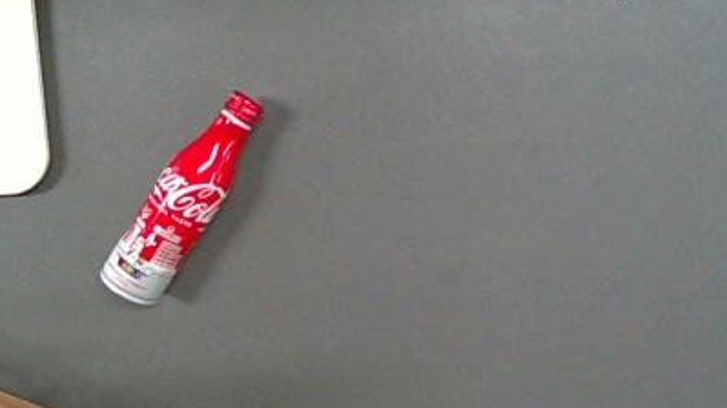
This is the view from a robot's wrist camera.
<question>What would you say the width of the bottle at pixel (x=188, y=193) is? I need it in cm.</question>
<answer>Approximately 5 cm.</answer>
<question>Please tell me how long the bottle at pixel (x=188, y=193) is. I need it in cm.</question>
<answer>19 cm.</answer>
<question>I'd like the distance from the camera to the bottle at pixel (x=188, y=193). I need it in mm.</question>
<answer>542 mm from the camera.</answer>
